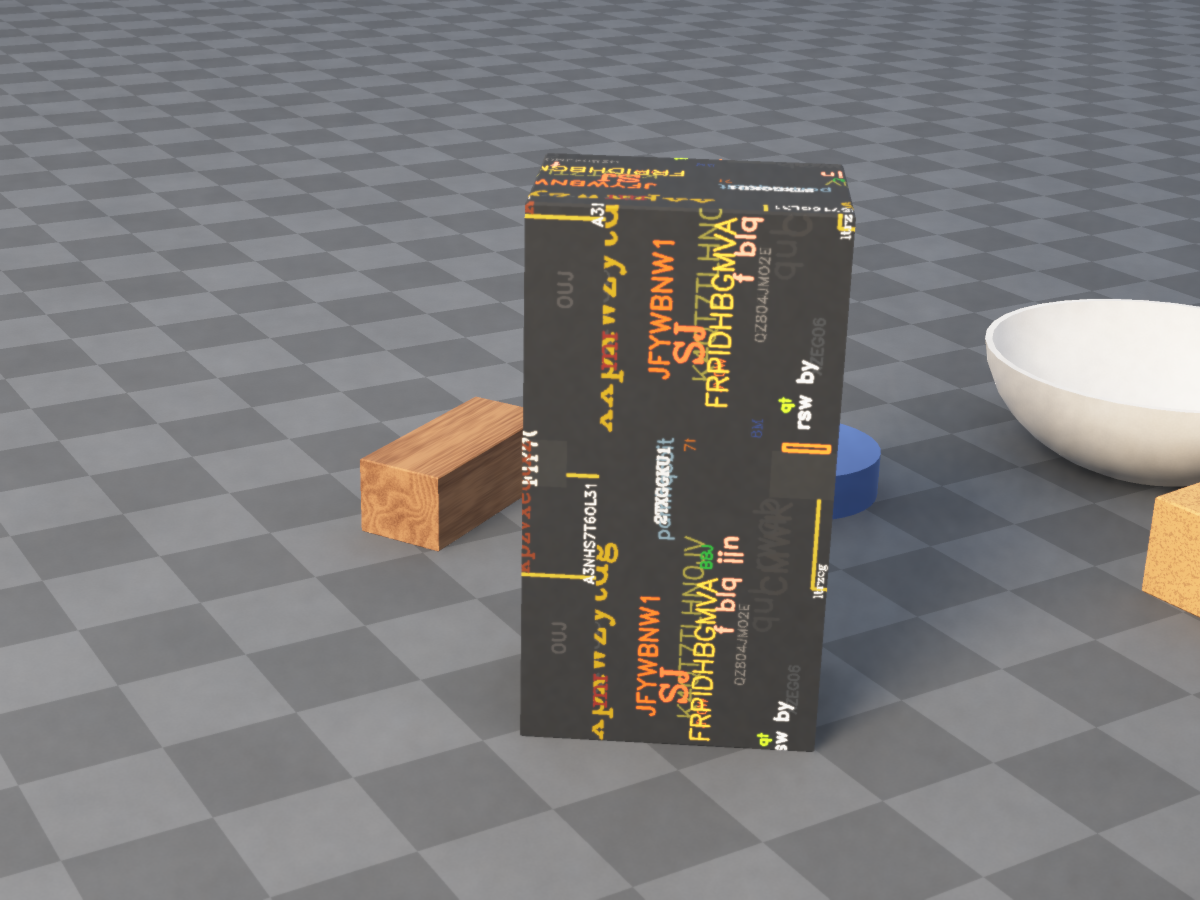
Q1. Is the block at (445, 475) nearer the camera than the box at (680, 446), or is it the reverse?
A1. the box

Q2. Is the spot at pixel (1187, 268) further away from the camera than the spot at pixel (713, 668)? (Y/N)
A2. Y

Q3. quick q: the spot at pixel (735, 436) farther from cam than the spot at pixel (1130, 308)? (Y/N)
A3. N

